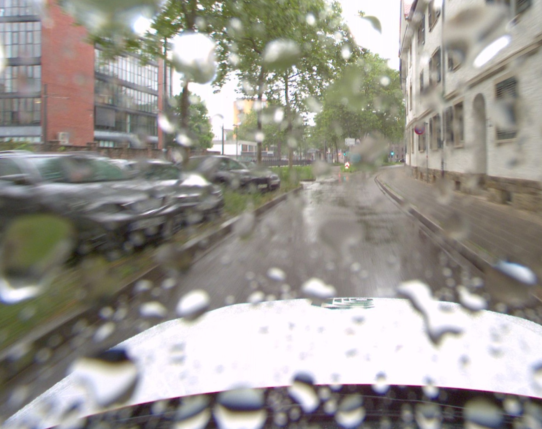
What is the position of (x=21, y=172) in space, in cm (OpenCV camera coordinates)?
(-349, -65, 610)

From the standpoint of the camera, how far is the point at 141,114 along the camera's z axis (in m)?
50.8

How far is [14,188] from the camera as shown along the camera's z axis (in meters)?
5.99

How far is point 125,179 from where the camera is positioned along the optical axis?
5.93 metres

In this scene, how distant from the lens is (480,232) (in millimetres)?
6022

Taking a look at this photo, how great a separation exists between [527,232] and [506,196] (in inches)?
159

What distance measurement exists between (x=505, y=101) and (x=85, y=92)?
1682 inches

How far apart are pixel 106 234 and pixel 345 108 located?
50.2 m

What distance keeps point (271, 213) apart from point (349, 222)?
91.7 inches

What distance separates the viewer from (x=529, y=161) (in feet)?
25.2

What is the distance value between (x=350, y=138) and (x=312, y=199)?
39634 millimetres

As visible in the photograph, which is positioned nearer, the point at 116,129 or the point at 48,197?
the point at 48,197

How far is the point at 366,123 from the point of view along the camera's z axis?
52416 mm

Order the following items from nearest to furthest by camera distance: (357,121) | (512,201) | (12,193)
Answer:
(12,193), (512,201), (357,121)

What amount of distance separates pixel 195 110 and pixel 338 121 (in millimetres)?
22144

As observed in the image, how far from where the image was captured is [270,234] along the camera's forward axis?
719 cm

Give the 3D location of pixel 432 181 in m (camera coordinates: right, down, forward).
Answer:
(7.94, -1.51, 17.39)

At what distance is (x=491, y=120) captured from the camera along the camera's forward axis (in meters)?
9.65

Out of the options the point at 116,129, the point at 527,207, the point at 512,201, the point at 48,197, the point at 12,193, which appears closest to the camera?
the point at 48,197

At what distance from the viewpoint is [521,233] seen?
5.77m

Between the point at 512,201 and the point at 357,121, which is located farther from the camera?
the point at 357,121

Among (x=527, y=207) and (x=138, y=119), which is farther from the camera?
(x=138, y=119)

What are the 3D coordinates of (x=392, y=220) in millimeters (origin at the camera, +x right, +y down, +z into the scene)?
(2740, 146, 8195)
